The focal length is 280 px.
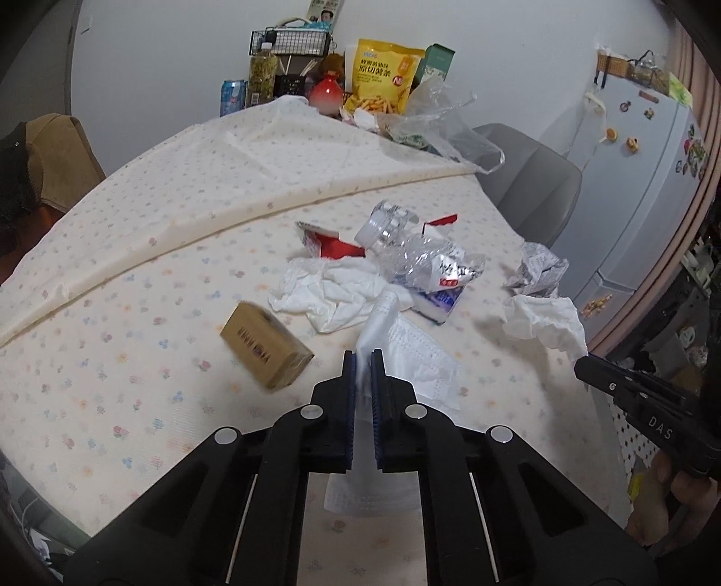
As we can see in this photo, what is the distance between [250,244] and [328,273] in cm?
9.3

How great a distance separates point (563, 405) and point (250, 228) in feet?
1.133

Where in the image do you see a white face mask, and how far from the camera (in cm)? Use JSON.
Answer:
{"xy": [419, 361], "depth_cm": 16.0}

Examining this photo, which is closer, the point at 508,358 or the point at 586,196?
the point at 508,358

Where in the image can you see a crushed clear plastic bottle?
(406, 239)

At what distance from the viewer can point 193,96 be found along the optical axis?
784mm

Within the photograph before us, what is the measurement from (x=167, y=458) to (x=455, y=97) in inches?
23.51

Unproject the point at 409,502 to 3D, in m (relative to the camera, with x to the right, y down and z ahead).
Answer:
(0.024, 0.101, 0.102)

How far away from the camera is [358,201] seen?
343mm

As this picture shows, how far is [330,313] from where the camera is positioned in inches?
7.76

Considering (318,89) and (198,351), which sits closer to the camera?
(198,351)

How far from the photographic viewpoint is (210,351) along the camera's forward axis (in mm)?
162

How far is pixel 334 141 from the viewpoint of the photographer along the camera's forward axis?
0.495 meters

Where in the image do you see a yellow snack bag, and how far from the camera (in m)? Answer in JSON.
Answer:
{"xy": [383, 75], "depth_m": 0.635}

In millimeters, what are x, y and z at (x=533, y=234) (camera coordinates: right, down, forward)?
(472, -148, 638)

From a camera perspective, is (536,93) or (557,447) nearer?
(557,447)

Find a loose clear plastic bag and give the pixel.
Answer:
(446, 122)

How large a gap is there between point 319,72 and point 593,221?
3.939 feet

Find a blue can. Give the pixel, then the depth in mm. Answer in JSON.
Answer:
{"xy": [233, 97], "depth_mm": 517}

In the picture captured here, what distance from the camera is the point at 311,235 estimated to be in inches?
8.65

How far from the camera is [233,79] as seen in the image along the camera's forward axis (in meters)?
0.765

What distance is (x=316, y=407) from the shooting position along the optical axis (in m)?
0.081

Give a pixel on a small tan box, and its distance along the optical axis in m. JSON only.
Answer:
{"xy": [266, 345], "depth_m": 0.141}
